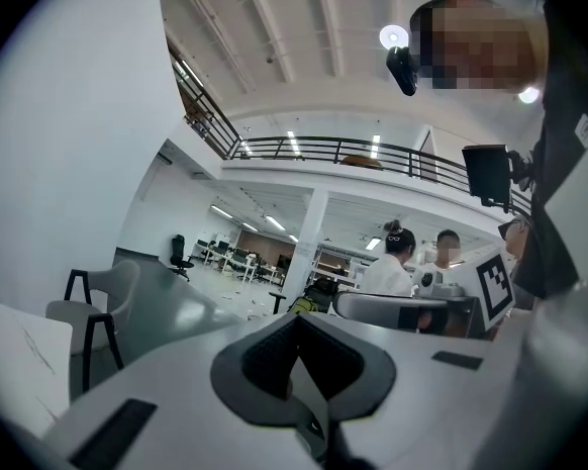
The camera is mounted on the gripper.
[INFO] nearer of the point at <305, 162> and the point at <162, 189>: point at <305, 162>
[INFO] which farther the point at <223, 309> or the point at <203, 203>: point at <203, 203>
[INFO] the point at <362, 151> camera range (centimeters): 277
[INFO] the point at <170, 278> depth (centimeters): 268
